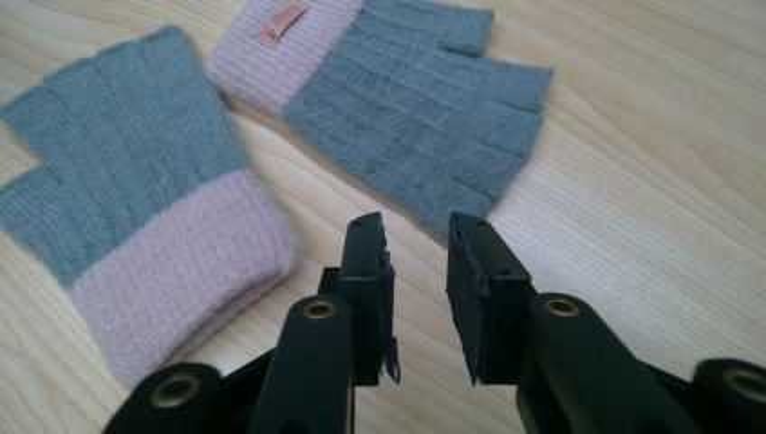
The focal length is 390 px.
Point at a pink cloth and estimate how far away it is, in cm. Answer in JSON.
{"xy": [212, 252], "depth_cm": 16.8}
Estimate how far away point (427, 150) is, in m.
0.172
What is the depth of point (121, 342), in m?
0.156
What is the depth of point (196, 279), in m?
0.165
